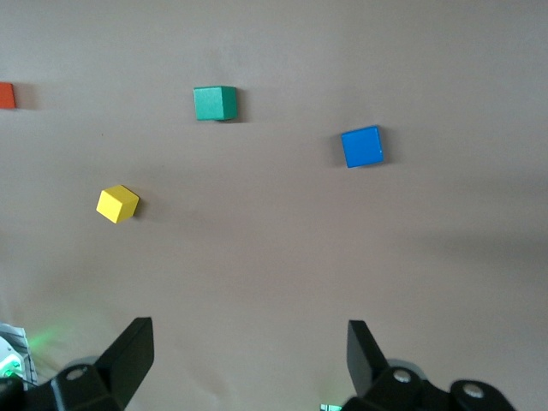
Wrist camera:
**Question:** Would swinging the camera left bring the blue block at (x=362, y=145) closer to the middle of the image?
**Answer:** no

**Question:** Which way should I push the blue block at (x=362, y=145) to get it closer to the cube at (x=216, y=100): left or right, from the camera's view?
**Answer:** left

